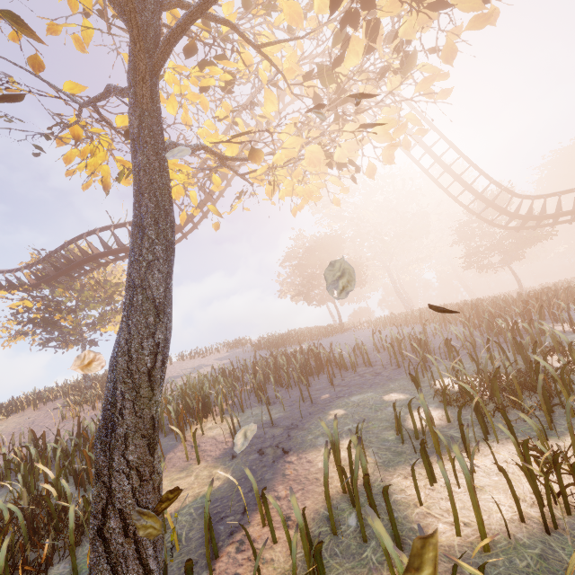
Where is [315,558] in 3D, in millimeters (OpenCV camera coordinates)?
(226, 2159, 2291)

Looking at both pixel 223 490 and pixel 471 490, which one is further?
pixel 223 490

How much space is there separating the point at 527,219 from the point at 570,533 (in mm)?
20891

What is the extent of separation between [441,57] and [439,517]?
651 centimetres

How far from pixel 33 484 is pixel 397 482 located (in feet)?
26.9

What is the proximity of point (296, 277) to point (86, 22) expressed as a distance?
1729 inches

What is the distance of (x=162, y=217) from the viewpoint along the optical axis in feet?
9.25

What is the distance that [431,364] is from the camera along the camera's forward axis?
9.45 m

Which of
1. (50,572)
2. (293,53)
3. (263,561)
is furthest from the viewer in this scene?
(293,53)

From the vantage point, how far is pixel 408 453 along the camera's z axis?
4859 mm

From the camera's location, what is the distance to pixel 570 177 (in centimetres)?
5934

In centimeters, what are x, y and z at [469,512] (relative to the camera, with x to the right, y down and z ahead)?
(211, 261, 334)

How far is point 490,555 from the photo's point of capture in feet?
9.09

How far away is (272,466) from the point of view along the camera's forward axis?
18.2 feet

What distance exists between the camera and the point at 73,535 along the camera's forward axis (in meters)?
3.97

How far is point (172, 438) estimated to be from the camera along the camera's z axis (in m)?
8.75

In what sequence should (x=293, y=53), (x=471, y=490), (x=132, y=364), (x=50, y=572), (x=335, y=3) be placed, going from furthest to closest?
(x=293, y=53) > (x=50, y=572) > (x=335, y=3) > (x=471, y=490) > (x=132, y=364)

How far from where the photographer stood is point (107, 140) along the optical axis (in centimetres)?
644

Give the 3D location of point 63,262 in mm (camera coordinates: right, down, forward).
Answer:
(-14266, -1572, 18297)

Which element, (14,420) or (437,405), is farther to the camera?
(14,420)

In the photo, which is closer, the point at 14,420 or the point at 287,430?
the point at 287,430

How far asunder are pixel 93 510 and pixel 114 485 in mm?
278

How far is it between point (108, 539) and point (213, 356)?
32.3 metres
